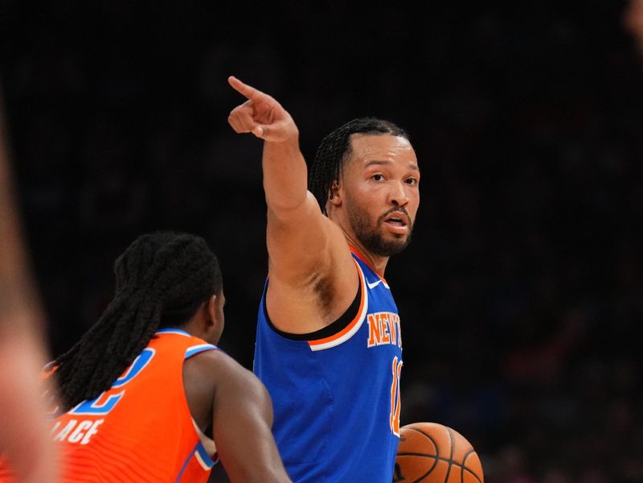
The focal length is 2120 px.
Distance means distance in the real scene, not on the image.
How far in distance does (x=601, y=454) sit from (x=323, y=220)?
32.9ft

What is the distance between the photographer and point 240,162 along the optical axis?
59.9ft

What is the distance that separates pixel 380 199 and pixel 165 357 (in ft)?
6.53

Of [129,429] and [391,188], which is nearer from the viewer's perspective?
[129,429]

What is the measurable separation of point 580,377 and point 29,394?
14.0 meters

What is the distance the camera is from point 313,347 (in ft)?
23.5

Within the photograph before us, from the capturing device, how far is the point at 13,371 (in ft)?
11.5

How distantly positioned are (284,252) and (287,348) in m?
0.51

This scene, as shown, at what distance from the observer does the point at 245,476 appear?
18.7 feet

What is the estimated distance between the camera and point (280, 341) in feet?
23.9

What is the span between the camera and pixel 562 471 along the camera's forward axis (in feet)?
53.3

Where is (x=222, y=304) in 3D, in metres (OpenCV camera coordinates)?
(-0.32, 0.20, 6.80)

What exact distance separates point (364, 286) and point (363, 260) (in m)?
0.45

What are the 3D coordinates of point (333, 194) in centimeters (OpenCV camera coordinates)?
(5, -18, 830)

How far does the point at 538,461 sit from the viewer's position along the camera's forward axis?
1630cm

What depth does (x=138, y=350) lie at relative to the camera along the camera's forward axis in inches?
244

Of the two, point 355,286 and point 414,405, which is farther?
point 414,405

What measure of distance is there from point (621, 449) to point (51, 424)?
11187 mm

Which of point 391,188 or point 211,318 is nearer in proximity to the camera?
point 211,318

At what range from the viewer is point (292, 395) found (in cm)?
726

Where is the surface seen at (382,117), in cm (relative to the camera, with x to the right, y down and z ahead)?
(55, -111, 1897)

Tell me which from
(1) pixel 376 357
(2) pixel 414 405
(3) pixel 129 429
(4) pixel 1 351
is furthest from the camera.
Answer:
(2) pixel 414 405

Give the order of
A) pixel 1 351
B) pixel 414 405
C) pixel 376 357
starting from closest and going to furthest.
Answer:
pixel 1 351 < pixel 376 357 < pixel 414 405
